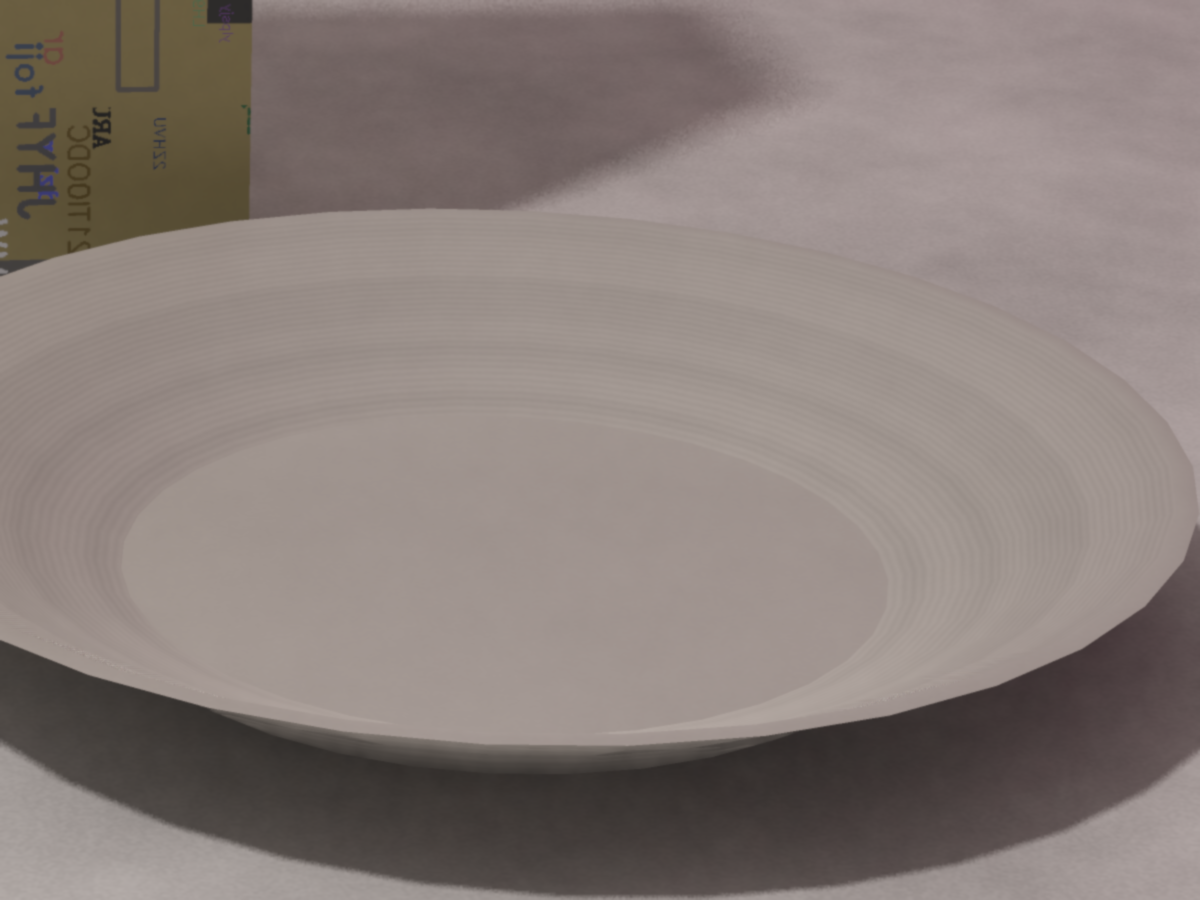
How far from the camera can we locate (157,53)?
592 millimetres

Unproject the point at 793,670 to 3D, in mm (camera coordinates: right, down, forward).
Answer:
(26, 29, 490)

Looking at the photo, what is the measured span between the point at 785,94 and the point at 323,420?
0.698 feet

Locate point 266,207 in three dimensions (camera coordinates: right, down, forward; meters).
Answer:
(-0.060, -0.044, 0.666)

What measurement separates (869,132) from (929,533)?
8.35 inches

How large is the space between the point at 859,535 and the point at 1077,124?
227mm

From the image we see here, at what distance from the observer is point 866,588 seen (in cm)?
51.6

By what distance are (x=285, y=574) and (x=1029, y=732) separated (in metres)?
0.10

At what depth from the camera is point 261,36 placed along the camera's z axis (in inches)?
30.14

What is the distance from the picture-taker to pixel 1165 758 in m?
0.48

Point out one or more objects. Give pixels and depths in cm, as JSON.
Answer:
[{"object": "plate", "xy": [555, 485], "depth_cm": 54.4}]

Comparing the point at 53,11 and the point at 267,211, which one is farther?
the point at 267,211

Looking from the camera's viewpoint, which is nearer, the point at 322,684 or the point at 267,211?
the point at 322,684

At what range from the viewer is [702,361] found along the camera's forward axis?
1.886 feet

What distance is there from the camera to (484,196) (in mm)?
678

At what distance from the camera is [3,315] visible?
0.55m

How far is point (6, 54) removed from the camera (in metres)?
0.59

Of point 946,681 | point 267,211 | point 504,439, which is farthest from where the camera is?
point 267,211
